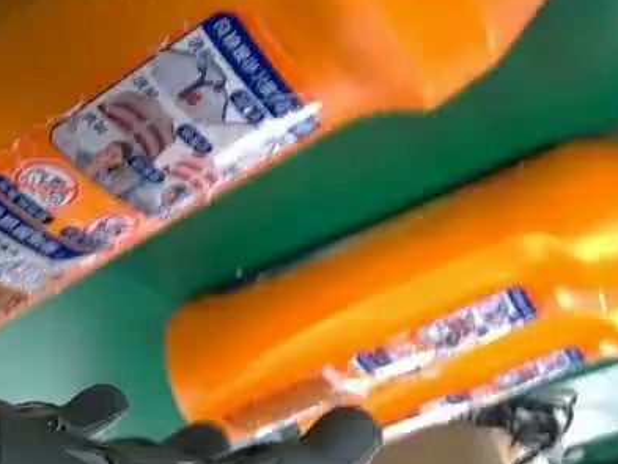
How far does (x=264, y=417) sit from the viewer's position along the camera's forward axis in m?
0.350

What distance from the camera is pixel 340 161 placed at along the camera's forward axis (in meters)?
0.299

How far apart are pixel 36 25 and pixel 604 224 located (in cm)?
23.9

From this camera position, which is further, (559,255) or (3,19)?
(559,255)

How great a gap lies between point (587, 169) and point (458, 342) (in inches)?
3.77

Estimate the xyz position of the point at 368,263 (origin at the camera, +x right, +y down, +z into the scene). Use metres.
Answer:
(0.026, 0.015, 0.321)

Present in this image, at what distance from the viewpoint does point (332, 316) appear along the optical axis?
0.321 meters

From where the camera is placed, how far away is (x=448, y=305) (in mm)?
315

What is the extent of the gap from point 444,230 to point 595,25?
0.097 metres

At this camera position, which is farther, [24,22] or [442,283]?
[442,283]

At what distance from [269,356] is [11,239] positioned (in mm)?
173

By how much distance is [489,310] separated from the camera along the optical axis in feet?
1.059

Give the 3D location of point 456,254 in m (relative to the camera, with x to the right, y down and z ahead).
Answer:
(0.062, 0.010, 0.306)

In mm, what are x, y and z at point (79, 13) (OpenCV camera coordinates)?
(-50, -48, 146)

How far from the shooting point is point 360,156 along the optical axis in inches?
11.79

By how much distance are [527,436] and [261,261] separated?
1.896 feet

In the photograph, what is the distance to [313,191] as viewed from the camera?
31.5cm

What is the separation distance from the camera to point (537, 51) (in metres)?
0.270

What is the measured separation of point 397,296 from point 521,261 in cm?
5.4

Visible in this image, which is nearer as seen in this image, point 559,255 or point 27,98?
point 27,98

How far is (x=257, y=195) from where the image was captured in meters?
0.306
